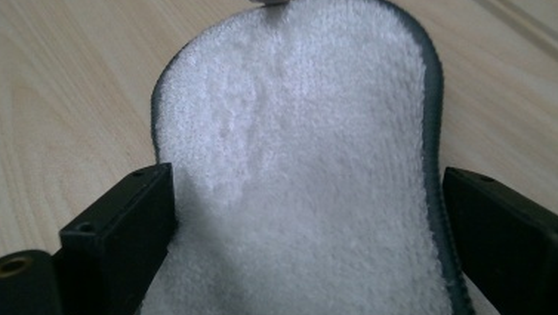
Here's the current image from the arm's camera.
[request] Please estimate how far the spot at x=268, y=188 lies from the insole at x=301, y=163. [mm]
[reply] 11 millimeters
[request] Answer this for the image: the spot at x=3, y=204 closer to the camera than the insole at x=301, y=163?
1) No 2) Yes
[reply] 1
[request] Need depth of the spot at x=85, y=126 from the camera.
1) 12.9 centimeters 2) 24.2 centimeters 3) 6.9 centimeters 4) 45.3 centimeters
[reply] 1
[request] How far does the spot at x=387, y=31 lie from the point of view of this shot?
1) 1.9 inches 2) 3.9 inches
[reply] 2
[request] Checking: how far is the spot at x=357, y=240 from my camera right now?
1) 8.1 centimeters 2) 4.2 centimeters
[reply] 1
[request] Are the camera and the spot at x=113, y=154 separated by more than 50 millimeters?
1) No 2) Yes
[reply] 2
